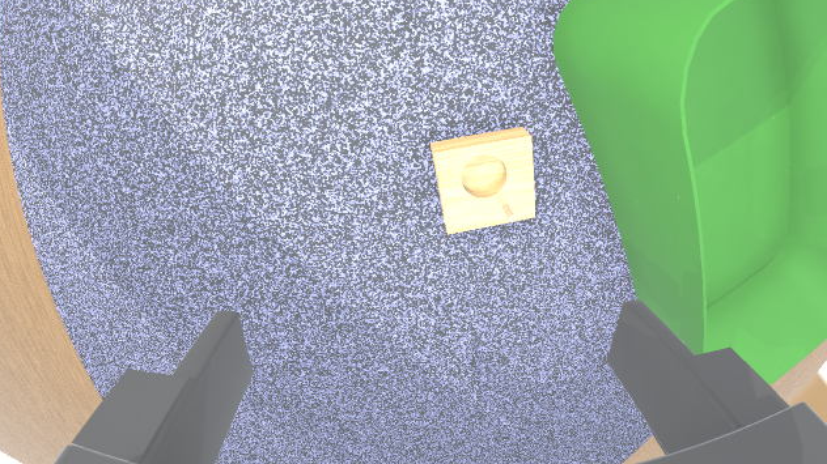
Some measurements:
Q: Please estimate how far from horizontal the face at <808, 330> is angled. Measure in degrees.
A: 90
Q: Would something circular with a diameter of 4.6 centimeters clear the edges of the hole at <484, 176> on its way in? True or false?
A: False.
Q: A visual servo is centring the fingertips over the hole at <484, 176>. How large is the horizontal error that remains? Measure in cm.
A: 5.1
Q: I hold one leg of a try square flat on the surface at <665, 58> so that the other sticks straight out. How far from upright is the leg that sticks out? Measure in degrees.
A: 90
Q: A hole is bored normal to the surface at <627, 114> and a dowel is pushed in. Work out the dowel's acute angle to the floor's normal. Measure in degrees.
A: 90
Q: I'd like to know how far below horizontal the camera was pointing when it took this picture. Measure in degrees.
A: 58
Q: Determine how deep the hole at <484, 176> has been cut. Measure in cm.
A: 0.9
